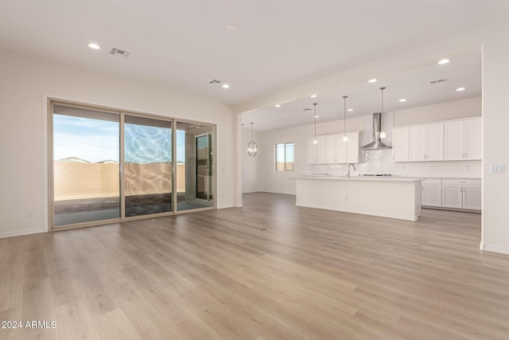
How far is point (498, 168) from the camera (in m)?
3.21
